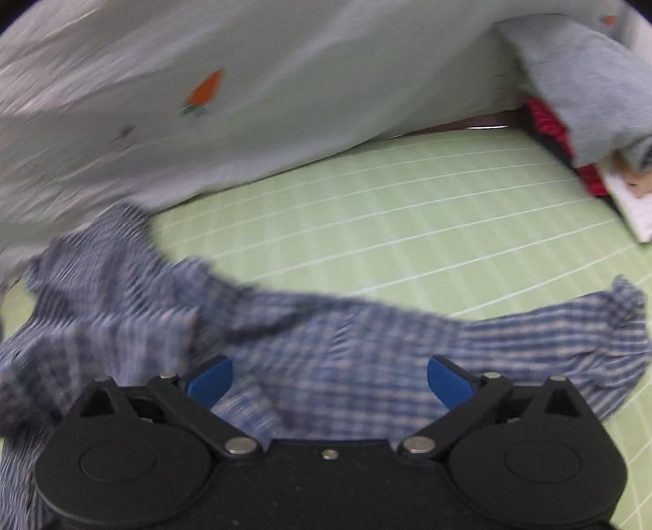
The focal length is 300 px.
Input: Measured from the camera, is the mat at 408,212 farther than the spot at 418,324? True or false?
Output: True
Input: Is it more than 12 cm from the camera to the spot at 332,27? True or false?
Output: True
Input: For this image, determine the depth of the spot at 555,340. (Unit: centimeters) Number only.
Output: 17.0
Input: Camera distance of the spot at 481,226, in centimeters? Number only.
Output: 27.9
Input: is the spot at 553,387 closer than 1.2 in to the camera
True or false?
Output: False
